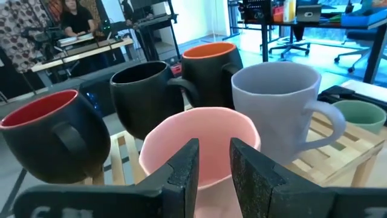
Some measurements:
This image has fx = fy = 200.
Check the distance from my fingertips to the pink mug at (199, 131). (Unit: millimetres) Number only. 59
